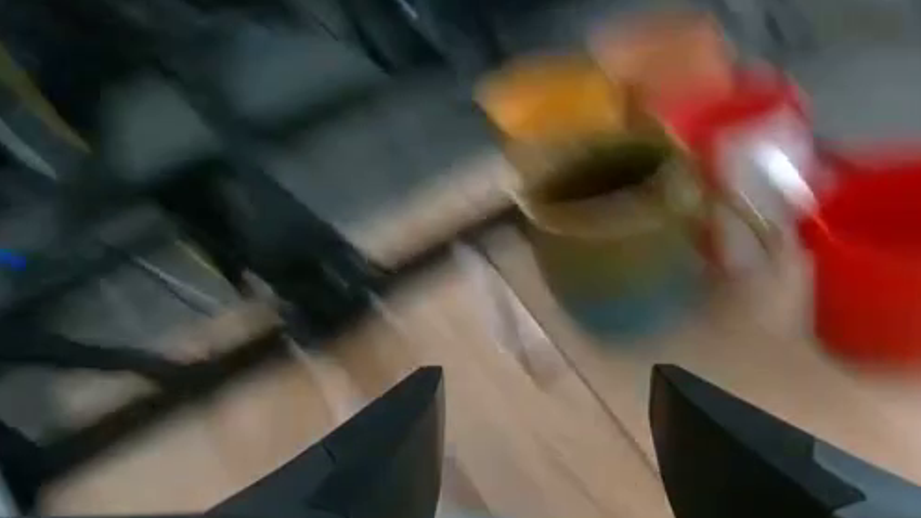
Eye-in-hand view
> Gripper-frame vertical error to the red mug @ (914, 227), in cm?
2.5 down
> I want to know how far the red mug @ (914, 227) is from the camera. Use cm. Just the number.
31.2
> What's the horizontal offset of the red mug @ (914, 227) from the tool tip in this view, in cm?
20.7 right
